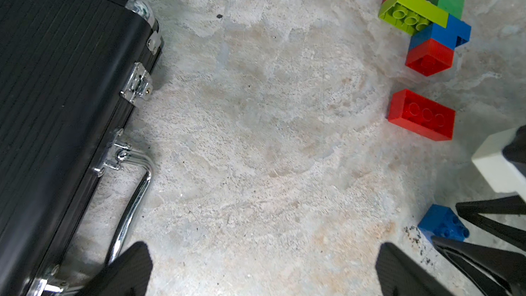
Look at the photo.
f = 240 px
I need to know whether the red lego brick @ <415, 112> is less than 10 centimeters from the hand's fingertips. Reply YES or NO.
NO.

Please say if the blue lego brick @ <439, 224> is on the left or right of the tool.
right

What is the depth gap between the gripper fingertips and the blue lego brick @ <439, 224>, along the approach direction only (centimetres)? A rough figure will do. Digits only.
10

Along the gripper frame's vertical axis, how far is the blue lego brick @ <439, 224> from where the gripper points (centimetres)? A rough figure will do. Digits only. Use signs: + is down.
11

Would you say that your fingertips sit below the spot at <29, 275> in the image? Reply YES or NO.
NO.

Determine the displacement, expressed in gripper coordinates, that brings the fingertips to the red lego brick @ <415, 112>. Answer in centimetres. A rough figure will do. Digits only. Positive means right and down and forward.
(16, 3, 17)

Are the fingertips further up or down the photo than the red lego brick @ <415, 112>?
Down.

